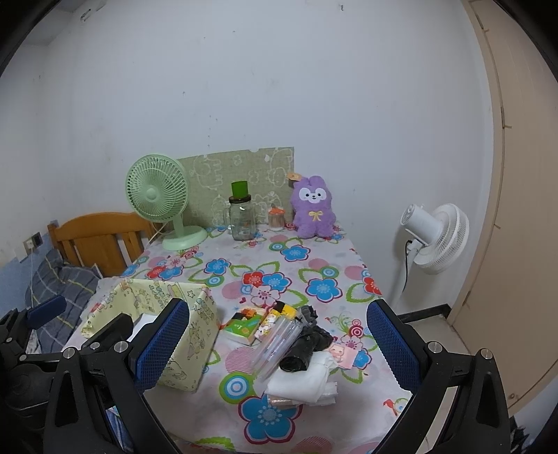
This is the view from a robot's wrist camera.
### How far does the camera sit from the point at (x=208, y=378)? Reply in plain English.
From the viewpoint of this photo, the point at (x=208, y=378) is 26.9 centimeters away.

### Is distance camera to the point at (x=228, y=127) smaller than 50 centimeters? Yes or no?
No.

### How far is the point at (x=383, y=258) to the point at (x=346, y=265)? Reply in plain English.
The distance from the point at (x=383, y=258) to the point at (x=346, y=265) is 47.6 centimeters.

